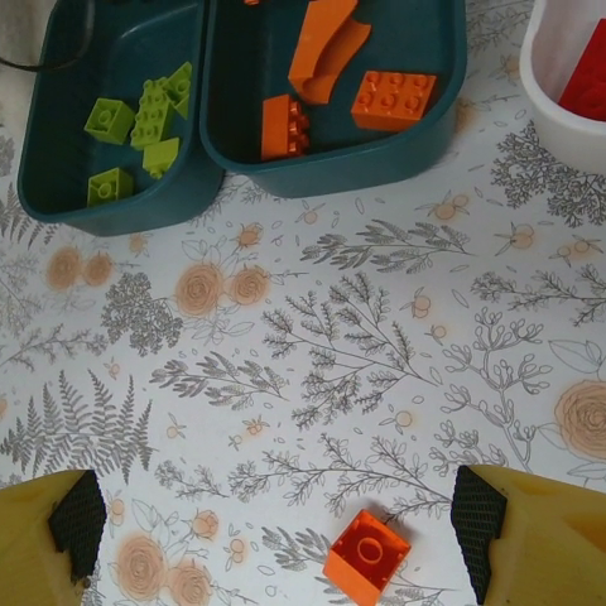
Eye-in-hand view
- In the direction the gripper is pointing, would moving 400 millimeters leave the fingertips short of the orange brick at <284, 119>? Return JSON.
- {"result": false}
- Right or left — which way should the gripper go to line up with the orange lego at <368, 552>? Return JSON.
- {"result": "right"}
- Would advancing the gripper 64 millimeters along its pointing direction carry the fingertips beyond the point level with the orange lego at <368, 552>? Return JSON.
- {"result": false}
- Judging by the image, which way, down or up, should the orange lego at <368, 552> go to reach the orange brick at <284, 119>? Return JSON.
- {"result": "up"}
